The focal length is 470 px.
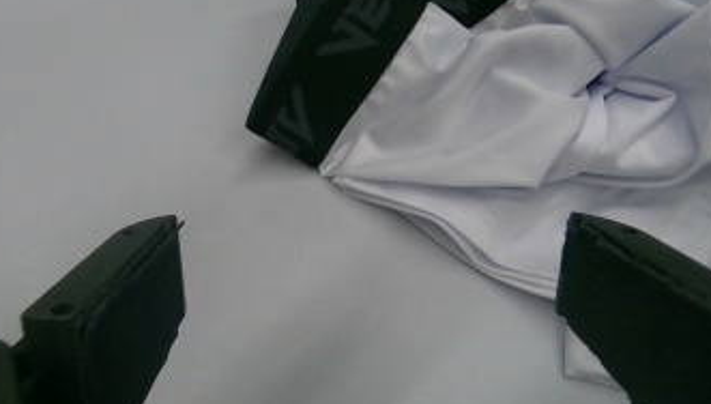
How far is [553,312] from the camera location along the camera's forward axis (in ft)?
0.581

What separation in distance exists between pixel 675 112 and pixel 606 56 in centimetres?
3.3

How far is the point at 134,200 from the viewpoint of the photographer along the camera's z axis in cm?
18.9

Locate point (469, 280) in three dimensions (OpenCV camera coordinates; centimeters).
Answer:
(4.3, 3.0, 18.2)

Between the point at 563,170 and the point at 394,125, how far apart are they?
0.227 feet

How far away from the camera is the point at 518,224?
20.0 cm

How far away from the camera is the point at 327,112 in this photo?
0.646 feet

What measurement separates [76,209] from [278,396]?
0.114 meters

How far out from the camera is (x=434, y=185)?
19.7 centimetres

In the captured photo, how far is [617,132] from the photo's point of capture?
182 millimetres

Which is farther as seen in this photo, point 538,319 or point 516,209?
point 516,209

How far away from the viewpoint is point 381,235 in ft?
0.625

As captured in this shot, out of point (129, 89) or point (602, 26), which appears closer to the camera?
point (602, 26)

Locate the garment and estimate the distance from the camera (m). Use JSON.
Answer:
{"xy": [555, 114], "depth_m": 0.180}

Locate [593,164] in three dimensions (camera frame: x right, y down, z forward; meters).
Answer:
(0.091, -0.014, 0.185)

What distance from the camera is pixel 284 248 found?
183 mm

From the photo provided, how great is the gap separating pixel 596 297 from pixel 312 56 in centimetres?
14.7

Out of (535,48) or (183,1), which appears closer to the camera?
(535,48)
